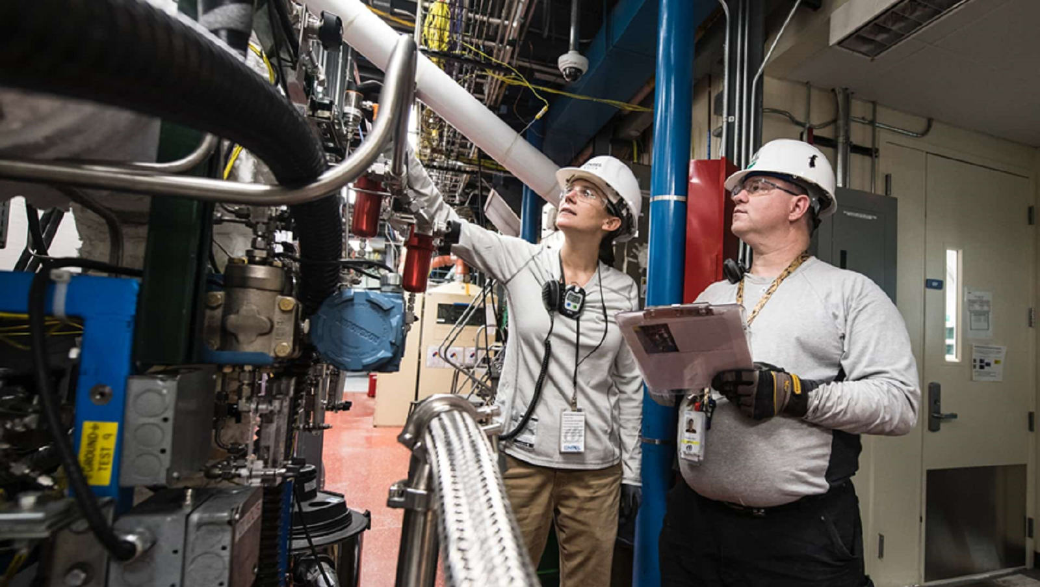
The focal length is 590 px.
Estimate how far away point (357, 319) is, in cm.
112.9
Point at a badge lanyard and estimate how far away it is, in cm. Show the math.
Pixel: (574, 412)
Edge pixels: (568, 451), (597, 265)
Apparent span = √((597 − 568)² + (451 − 265)²) = 188 px
Actual span ≈ 48.3 cm
Depth = focal length × actual span / apparent span = 590 × 48.3 / 188 = 151.6 cm
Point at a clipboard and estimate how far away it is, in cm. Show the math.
Pixel: (686, 343)
Edge pixels: (628, 345), (747, 341)
Apparent span = √((747 − 628)² + (345 − 341)²) = 119 px
Actual span ≈ 24.9 cm
Depth = focal length × actual span / apparent span = 590 × 24.9 / 119 = 123.5 cm
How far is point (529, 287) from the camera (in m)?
1.61
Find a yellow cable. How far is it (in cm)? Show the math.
Pixel: (573, 95)
Edge pixels: (488, 73), (652, 110)
Apparent span = √((652 − 488)² + (110 − 73)²) = 168 px
Actual span ≈ 77.8 cm
Depth = focal length × actual span / apparent span = 590 × 77.8 / 168 = 273.2 cm
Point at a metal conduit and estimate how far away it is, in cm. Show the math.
Pixel: (856, 121)
Edge pixels: (762, 112), (931, 131)
Apparent span = √((931 − 762)² + (131 − 112)²) = 170 px
Actual span ≈ 67.9 cm
Depth = focal length × actual span / apparent span = 590 × 67.9 / 170 = 235.7 cm
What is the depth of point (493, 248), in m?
1.60
